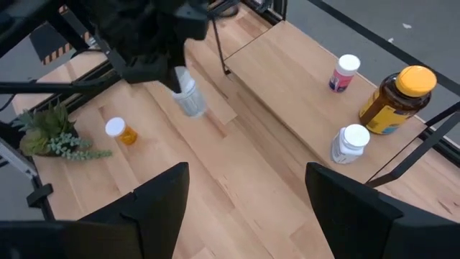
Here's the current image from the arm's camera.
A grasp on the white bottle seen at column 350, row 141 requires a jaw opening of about 50 millimeters.
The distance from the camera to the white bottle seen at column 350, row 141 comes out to 370 millimeters.
